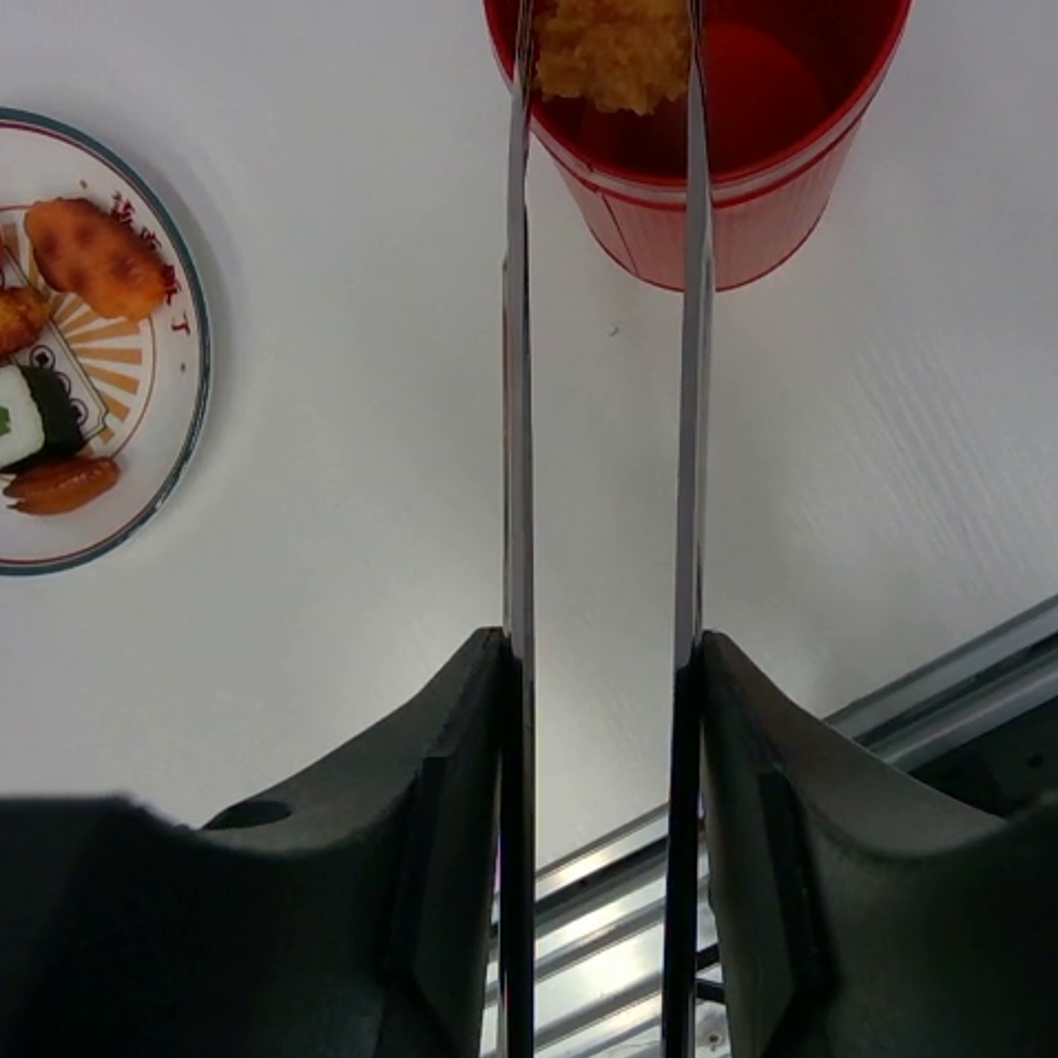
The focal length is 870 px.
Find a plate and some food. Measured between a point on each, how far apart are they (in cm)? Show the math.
Plate: at (133, 377), depth: about 38.5 cm
Food: at (89, 255), depth: about 35.9 cm
Gap in the image plane: about 4.6 cm
Depth gap = 38.5 - 35.9 = 2.6 cm
Distance = sqrt(gap in the image plane^2 + depth gap^2) = sqrt(4.6^2 + 2.6^2) = 5.3 cm
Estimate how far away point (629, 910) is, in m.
0.391
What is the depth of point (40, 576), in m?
0.381
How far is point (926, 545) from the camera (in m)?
0.357
